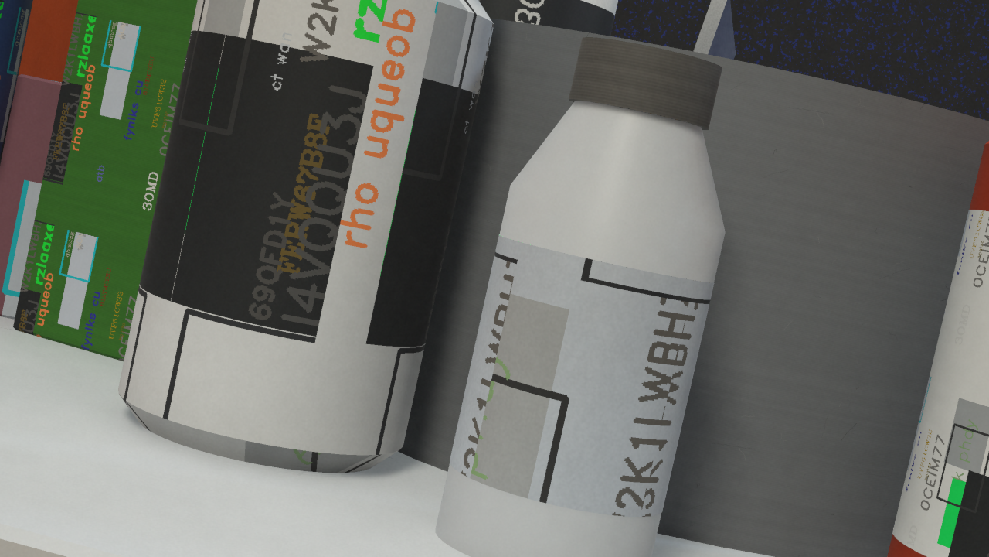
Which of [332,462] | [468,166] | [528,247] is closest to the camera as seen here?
[528,247]

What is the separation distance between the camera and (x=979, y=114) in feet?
10.801

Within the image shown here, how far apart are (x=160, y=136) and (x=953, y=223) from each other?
8.78 inches

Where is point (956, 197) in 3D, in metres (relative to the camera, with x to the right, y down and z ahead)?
(0.113, -0.020, 0.401)

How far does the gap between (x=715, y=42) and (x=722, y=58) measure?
1.772ft

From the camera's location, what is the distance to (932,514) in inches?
14.15

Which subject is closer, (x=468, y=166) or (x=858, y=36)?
(x=468, y=166)

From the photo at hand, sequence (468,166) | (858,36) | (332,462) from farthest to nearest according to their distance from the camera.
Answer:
(858,36) > (468,166) > (332,462)

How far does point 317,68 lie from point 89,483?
104 millimetres

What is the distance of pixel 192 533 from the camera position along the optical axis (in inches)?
11.92

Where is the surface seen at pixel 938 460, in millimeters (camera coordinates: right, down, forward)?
(98, 40, 361)

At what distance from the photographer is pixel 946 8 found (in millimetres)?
3248

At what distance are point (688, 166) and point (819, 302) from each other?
0.261ft

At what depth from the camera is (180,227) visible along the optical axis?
376 millimetres

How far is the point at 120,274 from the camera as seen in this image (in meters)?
0.478

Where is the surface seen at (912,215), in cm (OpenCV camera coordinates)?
(10.1, -1.5, 39.7)

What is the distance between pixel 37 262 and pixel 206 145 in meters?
0.138

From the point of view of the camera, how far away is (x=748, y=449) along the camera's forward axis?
39.5cm

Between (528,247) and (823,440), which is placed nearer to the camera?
(528,247)

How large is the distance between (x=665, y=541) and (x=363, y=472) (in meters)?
0.074

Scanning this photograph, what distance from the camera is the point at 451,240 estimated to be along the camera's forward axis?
422mm

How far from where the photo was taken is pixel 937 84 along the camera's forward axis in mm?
3263

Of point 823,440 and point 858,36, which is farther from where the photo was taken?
point 858,36
